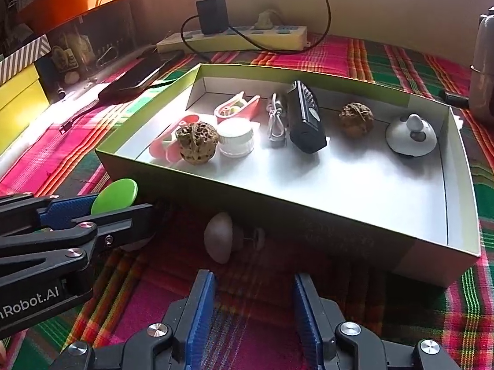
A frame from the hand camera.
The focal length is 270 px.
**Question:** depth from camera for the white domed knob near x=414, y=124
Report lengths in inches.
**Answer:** About 6.6 in.

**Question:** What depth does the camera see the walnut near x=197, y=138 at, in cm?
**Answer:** Maybe 17.4 cm.

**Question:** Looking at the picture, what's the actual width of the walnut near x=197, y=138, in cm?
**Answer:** Something like 2.6 cm.

